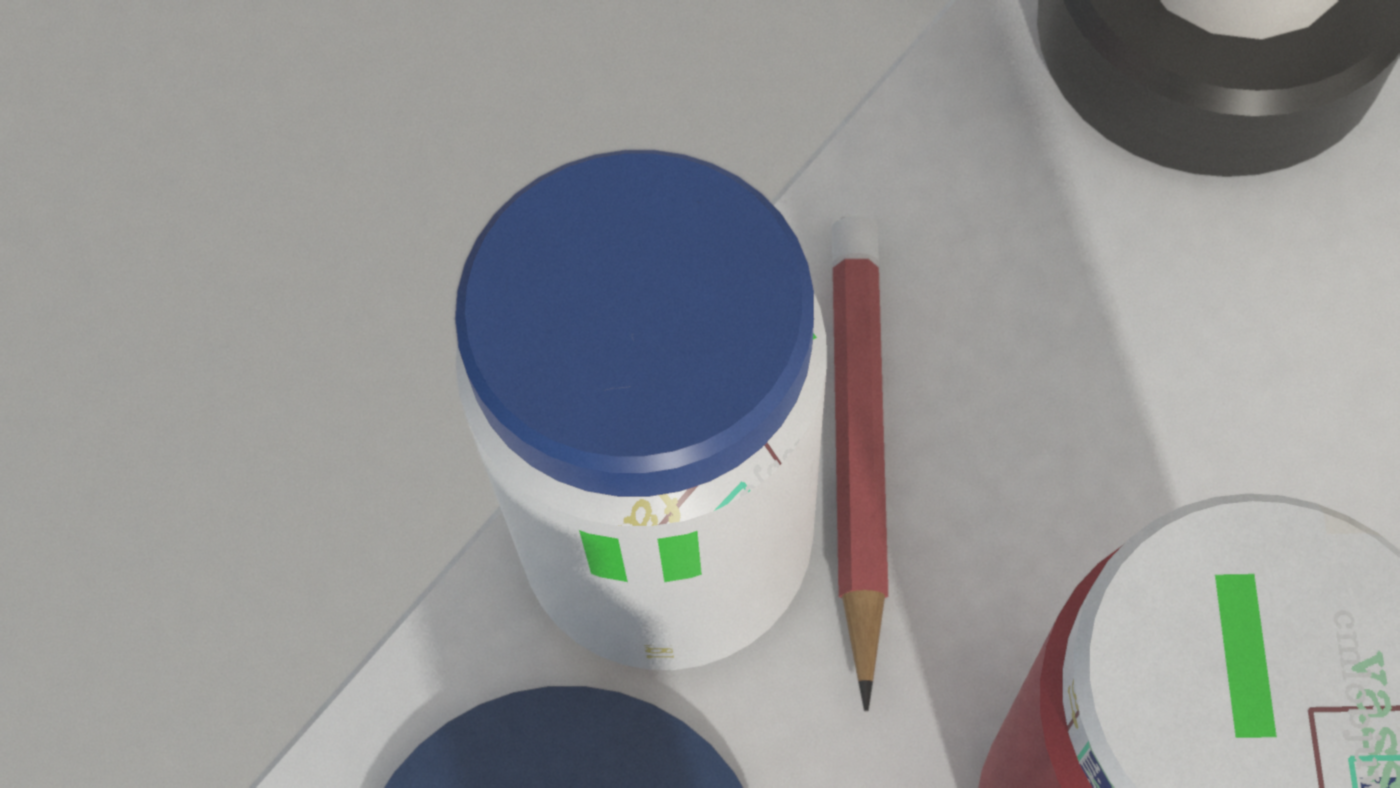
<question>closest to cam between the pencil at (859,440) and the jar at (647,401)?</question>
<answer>the jar</answer>
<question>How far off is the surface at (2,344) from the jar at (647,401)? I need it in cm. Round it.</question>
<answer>124 cm</answer>
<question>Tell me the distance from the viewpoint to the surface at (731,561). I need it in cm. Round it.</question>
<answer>34 cm</answer>
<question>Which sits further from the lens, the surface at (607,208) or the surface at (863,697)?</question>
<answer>the surface at (863,697)</answer>
